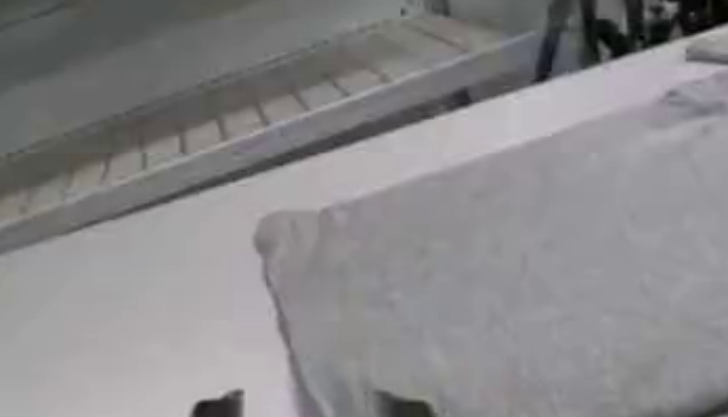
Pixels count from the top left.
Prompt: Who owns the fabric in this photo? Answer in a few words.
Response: Can't tell from the photo.

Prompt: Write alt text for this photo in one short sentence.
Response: A grey piece of fabric lies on a white surface, with the tips of a gripper at the bottom edge.

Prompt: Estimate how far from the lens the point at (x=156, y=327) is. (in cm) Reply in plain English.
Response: I'd say 37.6 cm.

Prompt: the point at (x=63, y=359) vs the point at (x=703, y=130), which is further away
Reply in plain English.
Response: My answer is the point at (x=703, y=130).

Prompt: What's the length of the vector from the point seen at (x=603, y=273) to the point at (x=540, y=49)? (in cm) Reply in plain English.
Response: About 67.1 cm.

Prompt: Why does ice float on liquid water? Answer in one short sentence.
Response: Ice floats because it is less dense than liquid water.

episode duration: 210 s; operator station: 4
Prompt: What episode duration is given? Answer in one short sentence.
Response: The episode duration given is 210 s.

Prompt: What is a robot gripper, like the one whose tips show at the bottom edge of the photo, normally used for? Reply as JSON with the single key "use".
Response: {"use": "grasping and moving objects"}

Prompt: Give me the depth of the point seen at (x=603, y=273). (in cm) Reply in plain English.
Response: Somewhere near 32.7 cm.

